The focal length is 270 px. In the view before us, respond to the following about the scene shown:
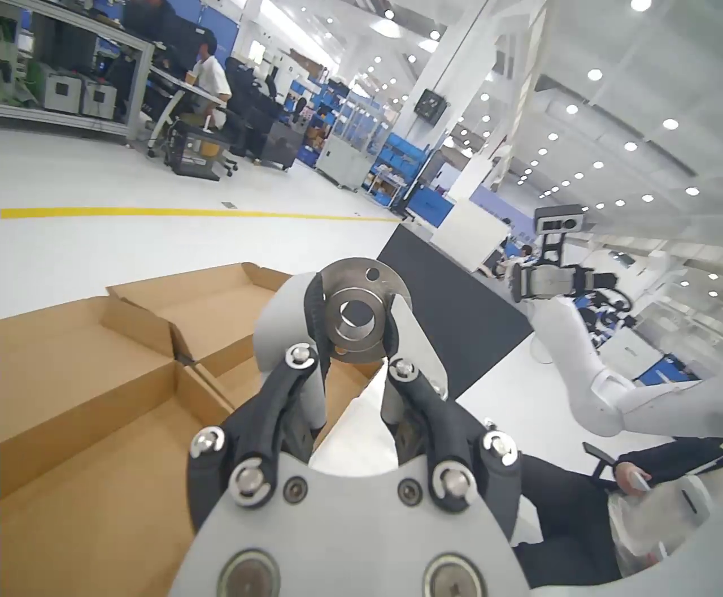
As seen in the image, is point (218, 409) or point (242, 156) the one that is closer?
point (218, 409)

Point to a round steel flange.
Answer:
(356, 322)

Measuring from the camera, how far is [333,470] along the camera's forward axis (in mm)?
428

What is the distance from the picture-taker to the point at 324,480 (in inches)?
2.42

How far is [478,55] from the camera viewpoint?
4.95 metres

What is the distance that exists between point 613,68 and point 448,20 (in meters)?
3.24

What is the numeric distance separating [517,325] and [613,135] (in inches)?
300.85

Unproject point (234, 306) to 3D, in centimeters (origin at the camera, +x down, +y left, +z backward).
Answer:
(1.0, 25.5, -58.0)

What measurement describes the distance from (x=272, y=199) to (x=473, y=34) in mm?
5286

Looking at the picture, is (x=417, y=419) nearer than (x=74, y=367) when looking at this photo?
Yes

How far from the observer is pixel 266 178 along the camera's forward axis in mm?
3890

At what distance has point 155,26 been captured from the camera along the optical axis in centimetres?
217.0

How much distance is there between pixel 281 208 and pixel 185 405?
3254 mm

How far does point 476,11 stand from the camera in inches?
182.47

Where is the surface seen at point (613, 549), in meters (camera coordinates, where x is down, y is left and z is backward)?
(0.805, -0.850, -0.750)

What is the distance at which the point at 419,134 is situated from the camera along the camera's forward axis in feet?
19.14

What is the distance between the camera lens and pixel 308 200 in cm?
415.0

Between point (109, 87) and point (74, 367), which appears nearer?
point (74, 367)
